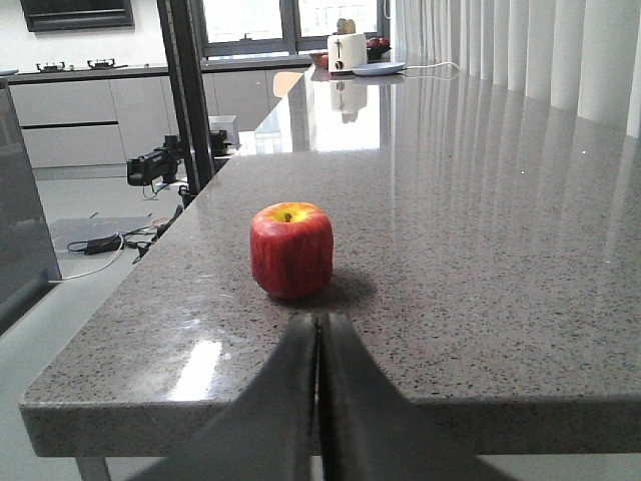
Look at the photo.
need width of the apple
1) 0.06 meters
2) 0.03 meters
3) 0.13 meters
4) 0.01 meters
1
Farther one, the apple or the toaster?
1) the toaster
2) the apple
1
